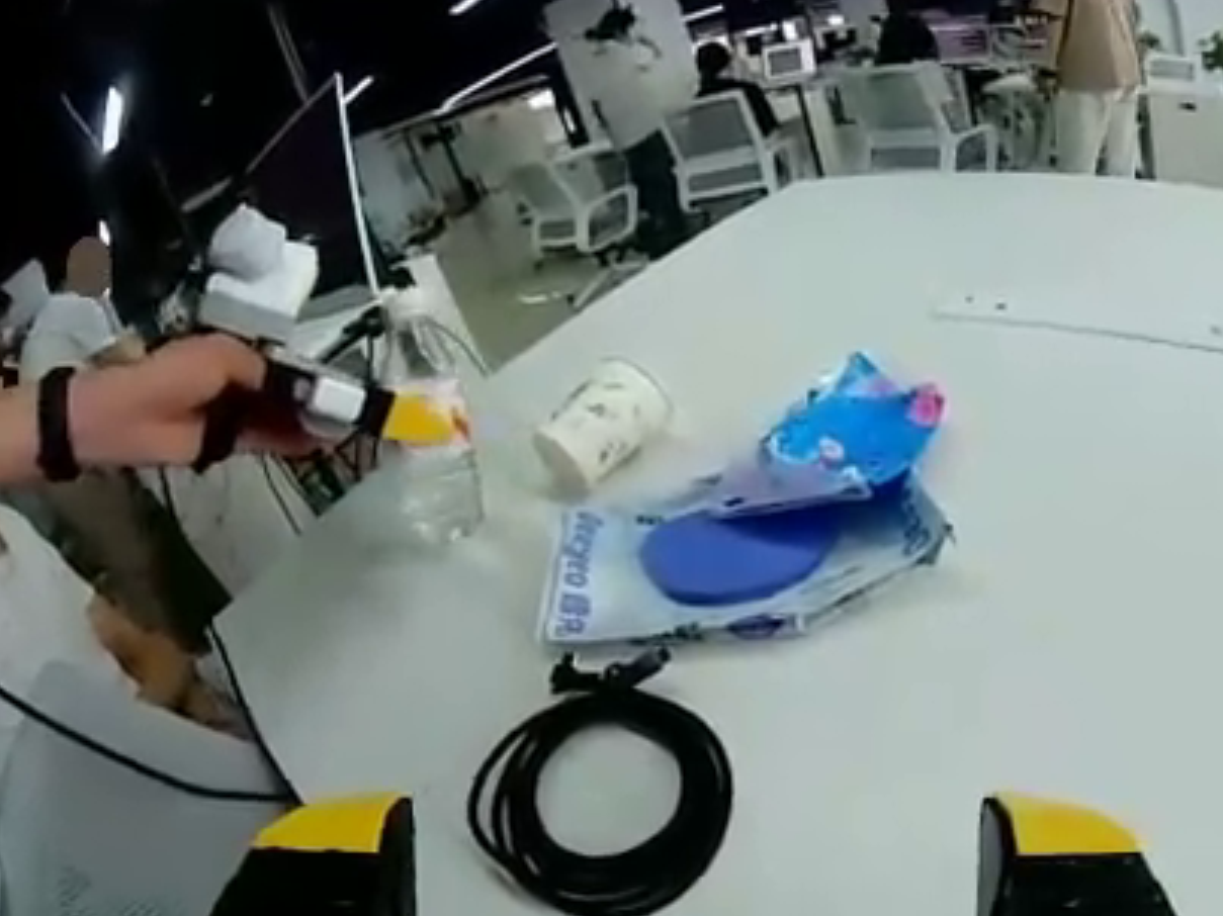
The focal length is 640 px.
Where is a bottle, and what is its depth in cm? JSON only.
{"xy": [438, 474], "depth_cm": 39.8}
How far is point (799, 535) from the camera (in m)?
0.326
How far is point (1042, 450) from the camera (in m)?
0.332
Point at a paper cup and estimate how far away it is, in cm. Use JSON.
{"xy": [611, 417], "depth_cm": 41.4}
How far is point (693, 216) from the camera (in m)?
2.965
